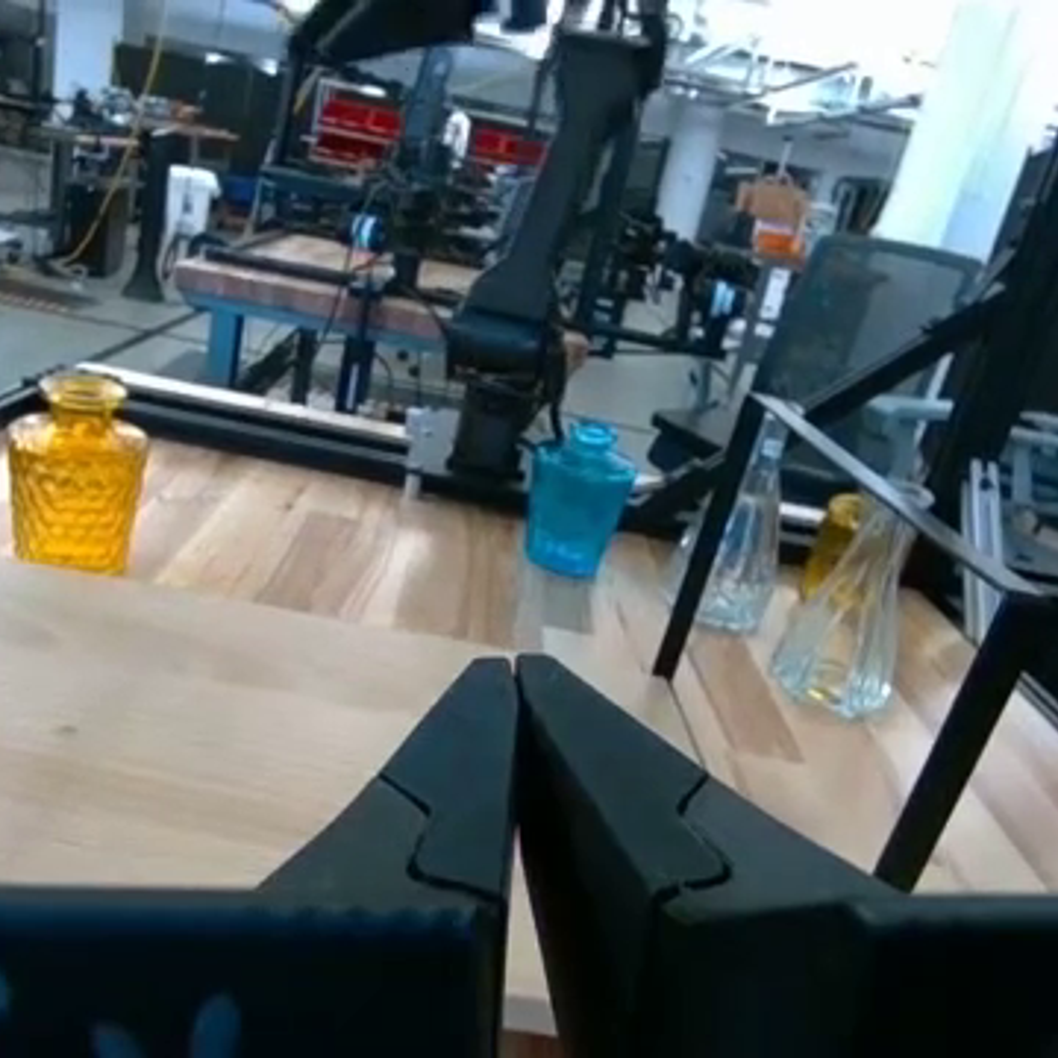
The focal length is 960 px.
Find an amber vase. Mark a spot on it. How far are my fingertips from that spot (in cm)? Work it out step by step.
Where the fingertips would meet: pixel (522, 703), depth ≈ 11.0 cm
Amber vase: pixel (80, 451), depth ≈ 49.9 cm
Forward = object depth − fingertip depth = 49.9 − 11.0 = 38.9 cm
Right of the fingertips ≈ -19.6 cm
Down from the fingertips ≈ -6.4 cm
Straight-line distance = √(forward² + right² + down²) = √(38.9² + (-19.6)² + (-6.4)²) = 44.0 cm
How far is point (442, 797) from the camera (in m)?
0.070
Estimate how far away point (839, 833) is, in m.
0.425
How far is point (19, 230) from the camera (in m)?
4.269
